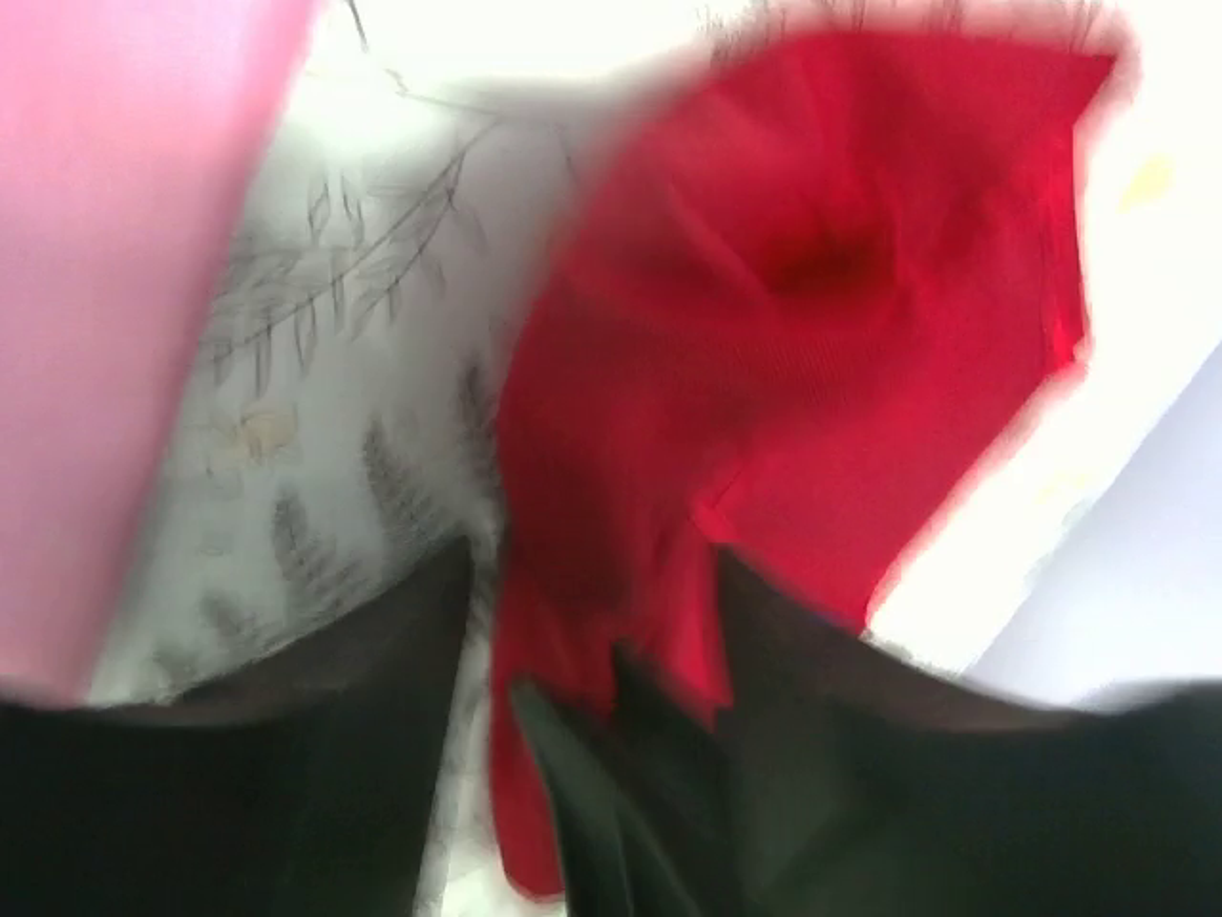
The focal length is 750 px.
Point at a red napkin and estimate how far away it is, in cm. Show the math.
Location: (812, 291)
Edges: (494, 703), (1015, 43)
Apparent span = sqrt((1015 - 494)^2 + (703 - 43)^2) = 841 px
Physical span ≈ 17.8 cm
Distance = focal length * physical span / apparent span = 750 * 17.8 / 841 = 15.9 cm
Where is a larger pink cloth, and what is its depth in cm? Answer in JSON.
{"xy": [138, 106], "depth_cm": 7.6}
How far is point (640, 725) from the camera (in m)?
0.16
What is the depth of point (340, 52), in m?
0.09
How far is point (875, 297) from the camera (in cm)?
15.1
